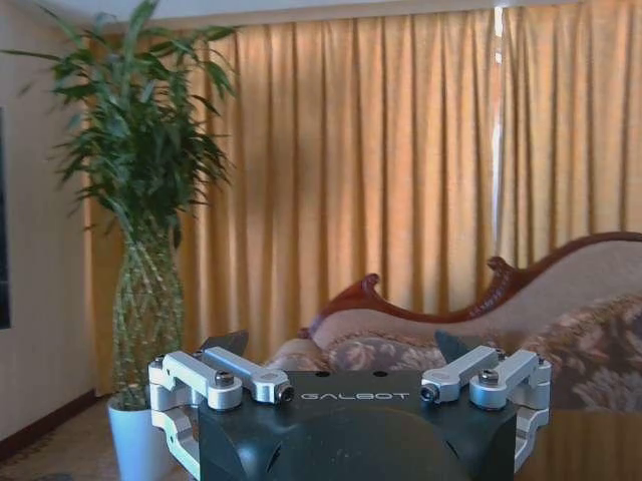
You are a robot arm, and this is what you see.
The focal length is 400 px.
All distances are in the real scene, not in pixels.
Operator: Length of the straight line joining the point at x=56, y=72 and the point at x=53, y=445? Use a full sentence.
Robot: The distance of the point at x=56, y=72 from the point at x=53, y=445 is about 1.88 meters.
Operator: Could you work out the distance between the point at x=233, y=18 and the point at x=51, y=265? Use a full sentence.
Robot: The distance from the point at x=233, y=18 to the point at x=51, y=265 is 1.78 meters.
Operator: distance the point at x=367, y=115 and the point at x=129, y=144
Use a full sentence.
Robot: The actual distance between the point at x=367, y=115 and the point at x=129, y=144 is close to 1.33 meters.
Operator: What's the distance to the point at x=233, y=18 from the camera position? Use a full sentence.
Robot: The camera is separated from the point at x=233, y=18 by 2.29 meters.
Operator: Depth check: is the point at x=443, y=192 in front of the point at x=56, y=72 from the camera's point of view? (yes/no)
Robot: no
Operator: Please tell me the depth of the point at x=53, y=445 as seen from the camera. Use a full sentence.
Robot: From the lens, the point at x=53, y=445 is about 2.06 meters away.
